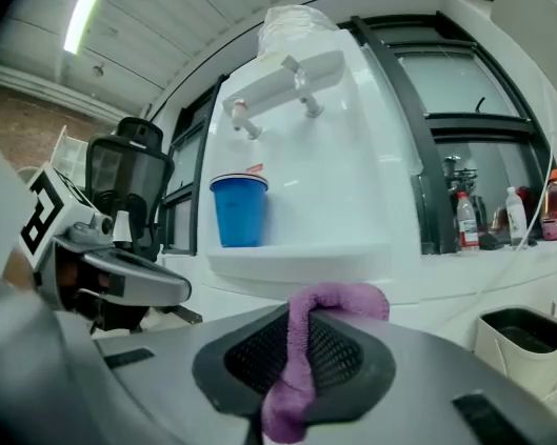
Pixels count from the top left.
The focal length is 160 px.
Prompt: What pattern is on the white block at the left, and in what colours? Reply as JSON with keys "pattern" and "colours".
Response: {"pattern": "square fiducial marker", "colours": ["black", "white"]}

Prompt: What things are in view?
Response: A water dispenser with a blue cup, a purple cloth, an office chair, bottles on a ledge, a bin, dark-framed windows and parts of a gripper are in view.

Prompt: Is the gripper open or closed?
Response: It's hard to tell from this view.

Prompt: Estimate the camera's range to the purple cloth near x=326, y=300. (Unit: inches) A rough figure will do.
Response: 3 inches.

